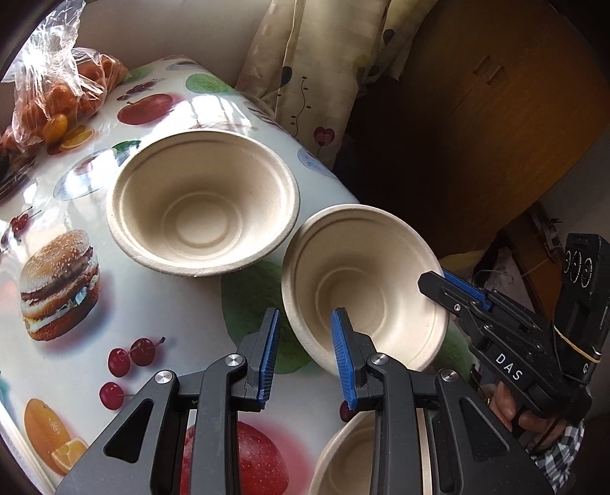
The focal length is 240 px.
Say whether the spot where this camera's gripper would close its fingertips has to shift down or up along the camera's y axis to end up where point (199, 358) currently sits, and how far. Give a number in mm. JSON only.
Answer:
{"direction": "down", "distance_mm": 32}

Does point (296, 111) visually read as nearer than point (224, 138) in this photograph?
No

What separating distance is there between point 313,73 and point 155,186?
359 millimetres

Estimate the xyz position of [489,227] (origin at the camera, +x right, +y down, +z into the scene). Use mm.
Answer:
(655, -99, 629)

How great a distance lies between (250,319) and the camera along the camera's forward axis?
6.14 inches

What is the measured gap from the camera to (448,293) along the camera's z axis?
14.2 centimetres

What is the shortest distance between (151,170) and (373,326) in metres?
0.214

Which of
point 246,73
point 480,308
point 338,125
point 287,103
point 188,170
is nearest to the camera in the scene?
point 480,308

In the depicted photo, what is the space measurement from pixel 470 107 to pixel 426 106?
0.530ft

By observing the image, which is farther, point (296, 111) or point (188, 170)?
point (296, 111)

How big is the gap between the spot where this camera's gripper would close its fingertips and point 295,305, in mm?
8

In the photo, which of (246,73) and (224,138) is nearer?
(224,138)

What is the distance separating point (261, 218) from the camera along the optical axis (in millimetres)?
170

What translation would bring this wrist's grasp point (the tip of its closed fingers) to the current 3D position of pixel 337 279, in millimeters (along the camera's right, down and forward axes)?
(28, -15, 56)

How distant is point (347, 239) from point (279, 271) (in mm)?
58

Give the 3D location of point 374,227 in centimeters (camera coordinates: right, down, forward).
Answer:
(5.6, -2.2, 17.8)

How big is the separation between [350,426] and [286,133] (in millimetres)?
304

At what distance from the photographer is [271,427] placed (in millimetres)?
123

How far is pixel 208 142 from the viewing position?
163mm

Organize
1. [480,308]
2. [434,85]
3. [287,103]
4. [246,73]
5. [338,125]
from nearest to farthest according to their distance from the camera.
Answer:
[480,308], [287,103], [338,125], [246,73], [434,85]

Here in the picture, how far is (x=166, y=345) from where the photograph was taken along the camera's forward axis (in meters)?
0.125

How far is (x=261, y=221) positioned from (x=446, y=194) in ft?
2.558

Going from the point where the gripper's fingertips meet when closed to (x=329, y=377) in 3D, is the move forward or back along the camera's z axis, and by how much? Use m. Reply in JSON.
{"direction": "forward", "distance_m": 0.025}

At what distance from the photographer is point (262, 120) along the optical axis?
10.25 inches

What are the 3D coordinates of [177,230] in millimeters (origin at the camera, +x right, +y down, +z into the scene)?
(-97, -19, 162)

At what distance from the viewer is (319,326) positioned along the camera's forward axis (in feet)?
0.538

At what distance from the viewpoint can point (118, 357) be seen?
0.106 m
